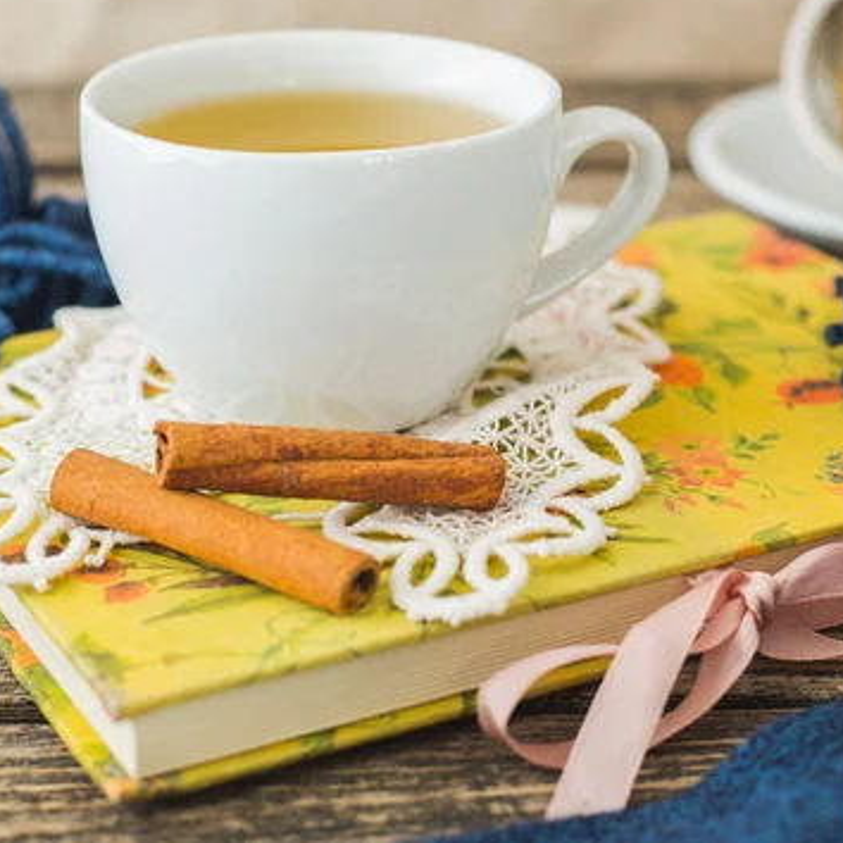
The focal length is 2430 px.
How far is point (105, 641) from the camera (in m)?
0.401
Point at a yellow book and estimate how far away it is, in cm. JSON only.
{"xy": [386, 672], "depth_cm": 40.9}
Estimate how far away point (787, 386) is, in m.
0.506
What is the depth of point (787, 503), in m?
0.452
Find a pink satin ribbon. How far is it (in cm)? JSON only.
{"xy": [772, 634], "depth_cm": 43.5}
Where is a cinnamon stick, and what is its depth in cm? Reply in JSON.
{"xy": [329, 465], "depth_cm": 43.8}
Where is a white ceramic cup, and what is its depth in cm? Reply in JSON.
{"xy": [341, 227], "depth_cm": 44.1}
